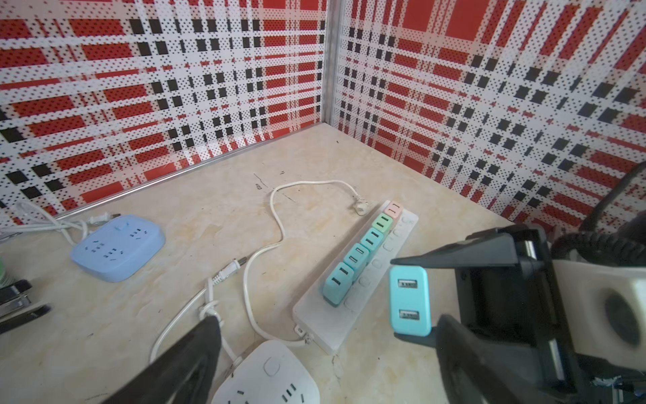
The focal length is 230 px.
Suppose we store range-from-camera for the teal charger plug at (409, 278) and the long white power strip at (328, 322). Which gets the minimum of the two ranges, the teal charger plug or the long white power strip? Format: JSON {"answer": "the teal charger plug"}
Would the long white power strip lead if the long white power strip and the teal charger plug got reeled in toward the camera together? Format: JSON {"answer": "no"}
